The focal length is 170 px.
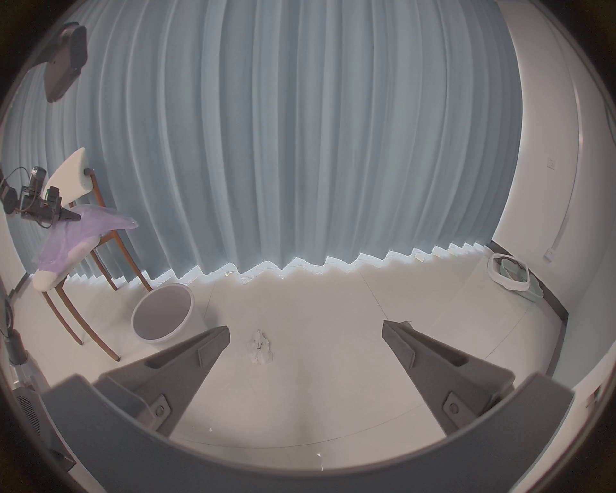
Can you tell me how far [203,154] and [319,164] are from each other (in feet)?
1.538

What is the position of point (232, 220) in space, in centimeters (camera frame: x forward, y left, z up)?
(66.7, 32.1, 11.9)

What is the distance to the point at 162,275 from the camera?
0.795 metres

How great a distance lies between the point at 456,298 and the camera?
637 millimetres

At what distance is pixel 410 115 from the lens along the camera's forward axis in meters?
0.498

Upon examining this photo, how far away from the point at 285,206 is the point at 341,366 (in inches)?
25.43

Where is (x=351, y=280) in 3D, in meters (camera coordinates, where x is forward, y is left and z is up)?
(0.839, -0.223, -0.165)

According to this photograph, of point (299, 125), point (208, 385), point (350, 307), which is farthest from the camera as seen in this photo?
point (350, 307)

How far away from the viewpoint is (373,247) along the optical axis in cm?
90.6

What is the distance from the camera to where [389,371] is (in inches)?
17.66

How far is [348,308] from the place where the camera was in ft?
2.278

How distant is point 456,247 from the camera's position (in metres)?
1.014

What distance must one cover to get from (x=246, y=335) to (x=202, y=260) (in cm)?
44.5

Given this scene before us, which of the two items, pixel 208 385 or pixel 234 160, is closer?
pixel 208 385

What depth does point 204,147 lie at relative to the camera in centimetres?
53.5

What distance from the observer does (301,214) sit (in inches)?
29.84

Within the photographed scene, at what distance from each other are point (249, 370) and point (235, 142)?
81.0 cm

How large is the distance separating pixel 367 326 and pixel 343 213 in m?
0.500

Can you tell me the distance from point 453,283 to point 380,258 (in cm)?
45.2

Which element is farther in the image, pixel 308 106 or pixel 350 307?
pixel 350 307

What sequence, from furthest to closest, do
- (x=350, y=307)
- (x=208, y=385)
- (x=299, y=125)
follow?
1. (x=350, y=307)
2. (x=299, y=125)
3. (x=208, y=385)

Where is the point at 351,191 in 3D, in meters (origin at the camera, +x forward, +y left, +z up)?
(0.693, -0.188, 0.247)

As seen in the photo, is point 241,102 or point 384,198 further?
point 384,198
